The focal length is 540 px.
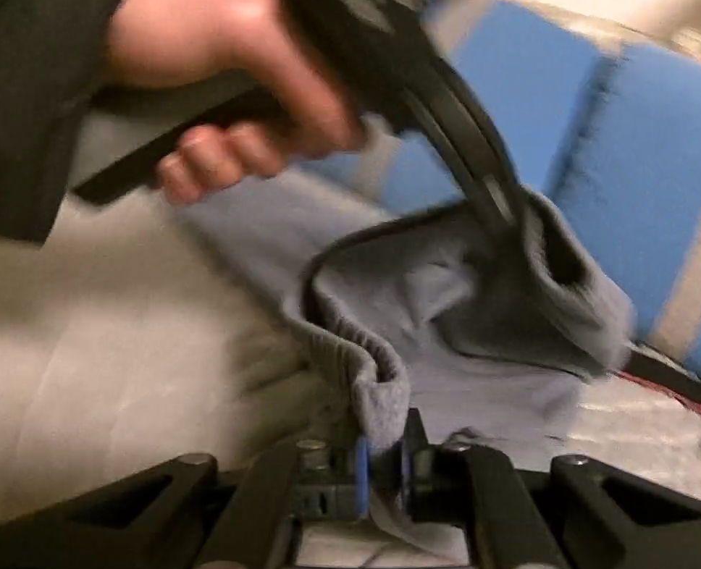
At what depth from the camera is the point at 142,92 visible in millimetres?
168

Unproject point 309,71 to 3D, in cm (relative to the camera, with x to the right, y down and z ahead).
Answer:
(-1.3, -6.3, 15.1)

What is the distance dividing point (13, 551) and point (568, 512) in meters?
0.08

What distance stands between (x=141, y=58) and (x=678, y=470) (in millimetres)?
408

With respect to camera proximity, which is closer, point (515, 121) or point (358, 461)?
point (358, 461)

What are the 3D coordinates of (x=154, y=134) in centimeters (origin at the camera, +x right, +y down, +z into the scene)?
(-6.7, -5.1, 17.1)

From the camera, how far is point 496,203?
154 millimetres

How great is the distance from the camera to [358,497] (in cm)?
9.3

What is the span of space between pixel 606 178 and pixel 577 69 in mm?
157

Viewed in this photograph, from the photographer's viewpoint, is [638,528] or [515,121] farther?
[515,121]

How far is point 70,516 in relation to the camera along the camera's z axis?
0.07 m

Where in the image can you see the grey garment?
(453, 337)

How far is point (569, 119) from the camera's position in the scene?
543 millimetres

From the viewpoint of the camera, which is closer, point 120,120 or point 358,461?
point 358,461

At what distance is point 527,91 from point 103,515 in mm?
588

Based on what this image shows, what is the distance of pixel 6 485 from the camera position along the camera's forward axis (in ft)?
0.56

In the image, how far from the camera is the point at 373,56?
0.441 ft

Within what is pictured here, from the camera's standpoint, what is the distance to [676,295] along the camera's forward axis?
452 mm
